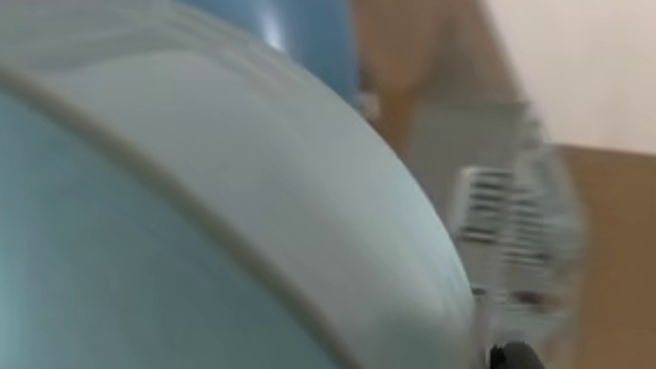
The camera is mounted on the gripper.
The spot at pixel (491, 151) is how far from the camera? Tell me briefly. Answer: I'd say 61 centimeters.
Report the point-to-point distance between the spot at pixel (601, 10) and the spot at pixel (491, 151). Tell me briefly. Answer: Somewhere around 25 centimeters.
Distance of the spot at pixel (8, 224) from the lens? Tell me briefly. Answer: The camera is 13 centimeters from the spot at pixel (8, 224).
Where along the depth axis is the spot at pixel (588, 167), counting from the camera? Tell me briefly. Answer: Close to 113 centimeters.
